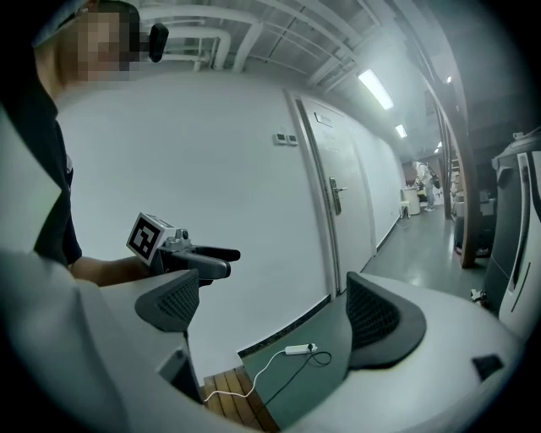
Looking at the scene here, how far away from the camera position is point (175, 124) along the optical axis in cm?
56.5

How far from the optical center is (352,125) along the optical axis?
1539 millimetres

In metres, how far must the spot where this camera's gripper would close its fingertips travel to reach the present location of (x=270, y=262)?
0.72

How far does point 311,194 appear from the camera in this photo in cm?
97.8

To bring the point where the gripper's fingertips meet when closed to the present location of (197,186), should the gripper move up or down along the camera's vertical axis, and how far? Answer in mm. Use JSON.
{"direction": "up", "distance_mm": 196}

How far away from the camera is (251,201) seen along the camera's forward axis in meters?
0.75

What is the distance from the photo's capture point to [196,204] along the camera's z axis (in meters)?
0.61

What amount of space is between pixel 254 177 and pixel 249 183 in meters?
0.05

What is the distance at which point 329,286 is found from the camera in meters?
1.02

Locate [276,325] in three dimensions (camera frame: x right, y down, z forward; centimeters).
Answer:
(4.4, 81.9, 76.1)

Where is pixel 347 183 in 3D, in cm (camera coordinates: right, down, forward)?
(80.3, -30.7, 120.4)

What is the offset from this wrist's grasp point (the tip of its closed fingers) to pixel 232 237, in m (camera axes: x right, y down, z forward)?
(-0.208, 0.080, 0.580)

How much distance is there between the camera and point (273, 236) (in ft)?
2.63

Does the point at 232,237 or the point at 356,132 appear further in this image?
the point at 356,132

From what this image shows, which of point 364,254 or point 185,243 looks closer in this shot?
point 185,243

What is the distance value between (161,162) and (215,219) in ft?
1.44

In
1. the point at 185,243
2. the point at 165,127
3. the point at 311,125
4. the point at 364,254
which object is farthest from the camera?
the point at 364,254

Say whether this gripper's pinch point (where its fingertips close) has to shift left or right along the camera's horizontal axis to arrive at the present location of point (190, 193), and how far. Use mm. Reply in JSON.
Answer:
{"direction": "left", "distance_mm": 413}

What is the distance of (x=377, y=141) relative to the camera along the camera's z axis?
6.963ft

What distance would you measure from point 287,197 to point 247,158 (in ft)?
1.22

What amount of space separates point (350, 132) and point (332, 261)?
5.556ft

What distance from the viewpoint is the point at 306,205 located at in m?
0.94

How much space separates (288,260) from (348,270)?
789mm

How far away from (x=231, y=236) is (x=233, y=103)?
0.92 m

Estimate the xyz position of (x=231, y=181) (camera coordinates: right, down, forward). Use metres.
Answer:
(-0.228, -0.183, 0.705)

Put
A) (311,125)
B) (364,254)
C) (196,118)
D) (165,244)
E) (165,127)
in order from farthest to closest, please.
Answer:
(364,254) → (311,125) → (196,118) → (165,127) → (165,244)

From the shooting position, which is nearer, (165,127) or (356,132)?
(165,127)
